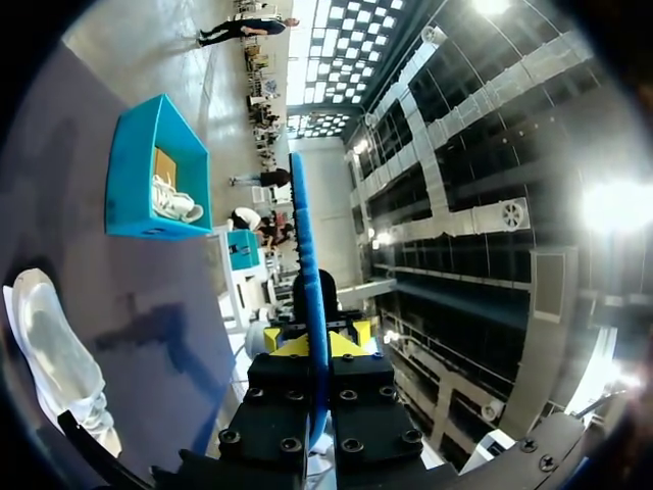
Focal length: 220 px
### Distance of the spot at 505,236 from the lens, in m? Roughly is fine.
4.00 m

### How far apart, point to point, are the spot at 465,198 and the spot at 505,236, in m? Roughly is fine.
1.59 m

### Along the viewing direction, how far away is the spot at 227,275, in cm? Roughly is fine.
138 cm

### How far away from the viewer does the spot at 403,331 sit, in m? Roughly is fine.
7.67 m

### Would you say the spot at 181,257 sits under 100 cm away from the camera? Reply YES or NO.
YES

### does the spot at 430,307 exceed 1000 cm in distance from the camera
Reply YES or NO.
NO

